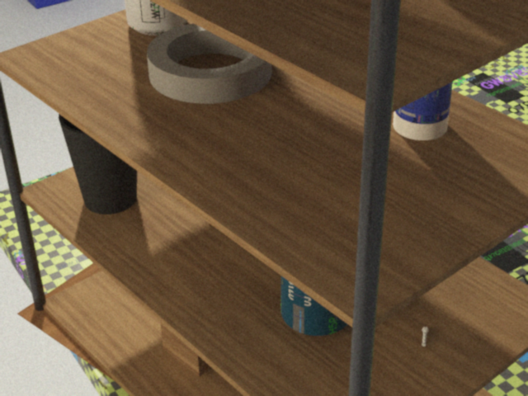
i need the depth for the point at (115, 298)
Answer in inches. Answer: 41.4 inches
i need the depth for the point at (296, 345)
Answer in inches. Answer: 30.4 inches
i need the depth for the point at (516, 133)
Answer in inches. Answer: 29.3 inches
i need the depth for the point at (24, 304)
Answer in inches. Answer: 80.3 inches
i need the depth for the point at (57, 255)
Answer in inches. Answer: 44.5 inches
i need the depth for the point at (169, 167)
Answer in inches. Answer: 28.0 inches
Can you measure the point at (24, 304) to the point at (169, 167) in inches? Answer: 56.3 inches
